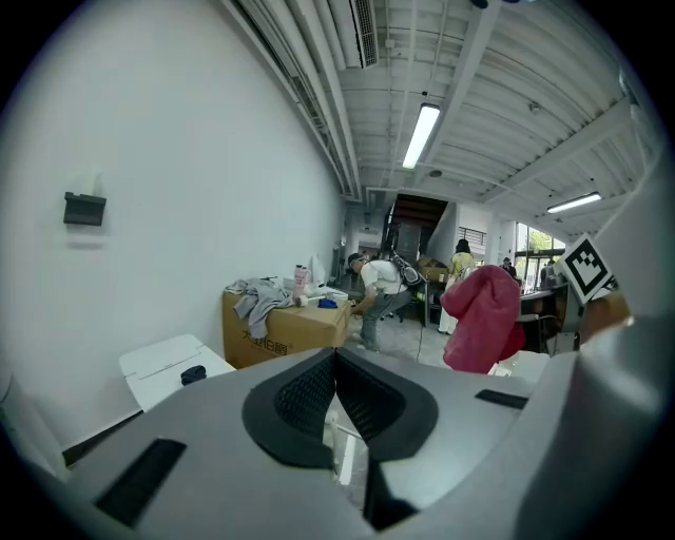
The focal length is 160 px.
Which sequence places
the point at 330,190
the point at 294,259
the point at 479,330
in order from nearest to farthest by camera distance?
the point at 479,330
the point at 294,259
the point at 330,190

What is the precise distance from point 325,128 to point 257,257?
73.57 inches

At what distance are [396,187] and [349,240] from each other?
2096 millimetres

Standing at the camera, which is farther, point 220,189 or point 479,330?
point 220,189

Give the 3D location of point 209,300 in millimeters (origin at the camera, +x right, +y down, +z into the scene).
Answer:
(-826, 185, 851)

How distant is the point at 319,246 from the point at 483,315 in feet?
8.960

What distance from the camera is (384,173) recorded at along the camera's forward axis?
2.958 metres

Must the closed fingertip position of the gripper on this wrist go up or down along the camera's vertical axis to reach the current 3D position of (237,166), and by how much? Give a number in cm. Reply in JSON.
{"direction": "up", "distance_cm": 78.1}

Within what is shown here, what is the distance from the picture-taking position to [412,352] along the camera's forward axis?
5.735 feet

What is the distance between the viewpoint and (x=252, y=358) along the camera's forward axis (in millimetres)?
904

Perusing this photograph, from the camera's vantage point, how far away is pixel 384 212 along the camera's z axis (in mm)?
4549

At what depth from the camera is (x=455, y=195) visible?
285.3cm

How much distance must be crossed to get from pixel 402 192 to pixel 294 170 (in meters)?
2.659

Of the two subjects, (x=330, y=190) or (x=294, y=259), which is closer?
(x=294, y=259)

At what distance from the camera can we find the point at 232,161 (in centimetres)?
81.9

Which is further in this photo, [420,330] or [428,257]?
[428,257]

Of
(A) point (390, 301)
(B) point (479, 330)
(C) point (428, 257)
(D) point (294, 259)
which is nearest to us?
(B) point (479, 330)

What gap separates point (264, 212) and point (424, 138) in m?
1.989

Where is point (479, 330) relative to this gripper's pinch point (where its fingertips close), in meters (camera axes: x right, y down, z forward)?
(0.181, 0.026, 0.054)

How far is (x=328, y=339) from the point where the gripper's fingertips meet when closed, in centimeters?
76.2

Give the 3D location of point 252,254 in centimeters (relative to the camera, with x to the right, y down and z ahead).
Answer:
(-70.3, -13.7, 121.3)

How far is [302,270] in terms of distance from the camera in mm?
1163

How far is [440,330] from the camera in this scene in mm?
2439

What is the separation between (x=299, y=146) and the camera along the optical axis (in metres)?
1.529

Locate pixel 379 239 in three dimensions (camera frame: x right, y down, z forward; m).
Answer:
(1.238, -0.946, 4.647)

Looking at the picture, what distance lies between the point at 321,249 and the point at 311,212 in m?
0.821

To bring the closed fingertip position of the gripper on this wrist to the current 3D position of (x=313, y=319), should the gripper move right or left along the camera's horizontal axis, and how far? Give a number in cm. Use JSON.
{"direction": "left", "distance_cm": 13.8}
